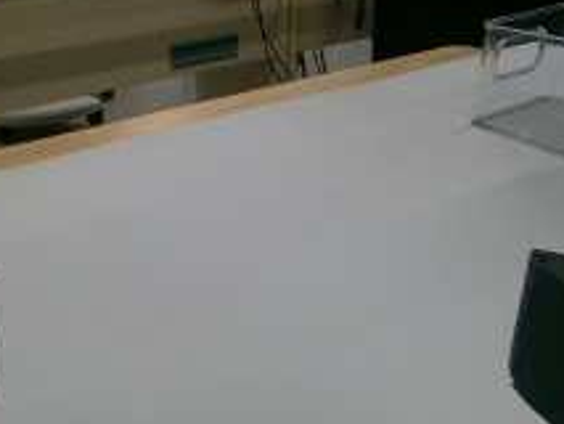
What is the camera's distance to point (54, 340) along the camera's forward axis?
23.8 centimetres

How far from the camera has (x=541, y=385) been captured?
0.098 m

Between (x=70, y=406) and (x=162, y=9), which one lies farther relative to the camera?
(x=162, y=9)

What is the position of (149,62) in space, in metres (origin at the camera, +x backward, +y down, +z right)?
(-1.506, -0.396, -0.354)

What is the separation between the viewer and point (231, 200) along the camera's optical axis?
0.355m

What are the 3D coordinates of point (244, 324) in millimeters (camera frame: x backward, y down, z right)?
(-253, 50, -17)

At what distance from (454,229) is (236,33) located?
139.8 cm

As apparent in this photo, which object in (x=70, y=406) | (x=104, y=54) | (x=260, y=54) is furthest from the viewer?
(x=260, y=54)

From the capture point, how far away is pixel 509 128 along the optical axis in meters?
0.442

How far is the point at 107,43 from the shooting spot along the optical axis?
1.417 m

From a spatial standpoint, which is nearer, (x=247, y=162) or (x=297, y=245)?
(x=297, y=245)

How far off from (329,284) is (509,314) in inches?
3.05

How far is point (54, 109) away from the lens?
1.963 meters

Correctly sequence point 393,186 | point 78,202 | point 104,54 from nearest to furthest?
point 78,202 → point 393,186 → point 104,54

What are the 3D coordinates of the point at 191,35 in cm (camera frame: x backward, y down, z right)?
(-154.0, -47.0, -24.6)

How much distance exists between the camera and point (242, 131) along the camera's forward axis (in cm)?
45.3

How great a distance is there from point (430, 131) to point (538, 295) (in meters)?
0.369

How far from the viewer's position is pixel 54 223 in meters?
0.325

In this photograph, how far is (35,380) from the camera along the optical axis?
21.7 centimetres

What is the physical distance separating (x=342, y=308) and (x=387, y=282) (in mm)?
31

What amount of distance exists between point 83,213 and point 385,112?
0.263 meters

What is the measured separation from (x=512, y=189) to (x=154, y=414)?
0.261 m

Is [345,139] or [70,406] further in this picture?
[345,139]
